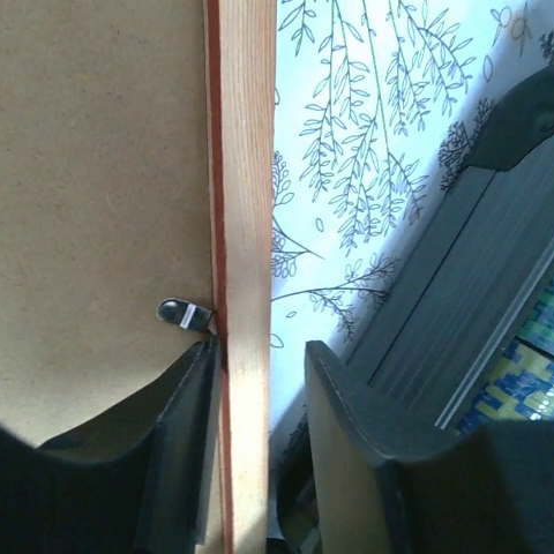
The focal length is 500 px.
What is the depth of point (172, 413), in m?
0.086
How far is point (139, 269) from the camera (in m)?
0.134
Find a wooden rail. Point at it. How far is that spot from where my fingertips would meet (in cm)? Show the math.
Where the fingertips would meet: at (260, 345), depth ~ 14.9 cm
Wooden rail: at (247, 173), depth ~ 12.8 cm
Forward = object depth - fingertip depth = 12.8 - 14.9 = -2.1 cm
Right of the fingertips ~ -0.3 cm
Down from the fingertips ~ -4.7 cm
Distance = sqrt(forward**2 + right**2 + down**2) = sqrt((-2.1)**2 + (-0.3)**2 + (-4.7)**2) = 5.2 cm
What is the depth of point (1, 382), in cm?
12.7
